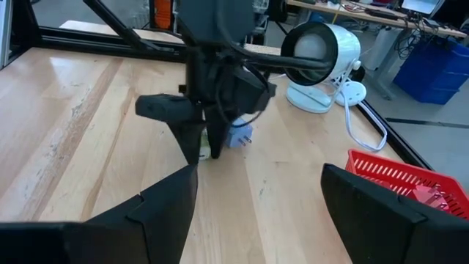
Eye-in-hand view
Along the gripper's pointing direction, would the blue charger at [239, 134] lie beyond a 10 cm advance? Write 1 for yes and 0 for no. 1
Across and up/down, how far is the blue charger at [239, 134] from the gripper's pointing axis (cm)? Left 0.5 cm and down 7.3 cm.
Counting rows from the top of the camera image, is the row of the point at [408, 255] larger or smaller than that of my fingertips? Larger.
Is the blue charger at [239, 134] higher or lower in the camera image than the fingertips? Higher.
